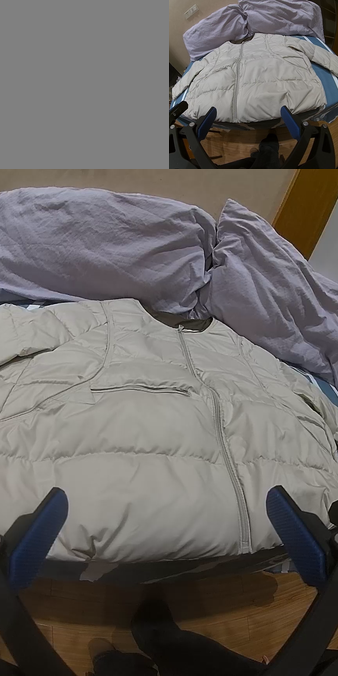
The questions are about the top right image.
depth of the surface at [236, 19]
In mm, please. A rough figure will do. 398
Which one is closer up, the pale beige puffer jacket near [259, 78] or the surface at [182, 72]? pale beige puffer jacket near [259, 78]
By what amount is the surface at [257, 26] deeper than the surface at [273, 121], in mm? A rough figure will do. 171
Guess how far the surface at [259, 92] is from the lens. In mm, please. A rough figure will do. 236
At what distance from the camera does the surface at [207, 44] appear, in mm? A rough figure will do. 440
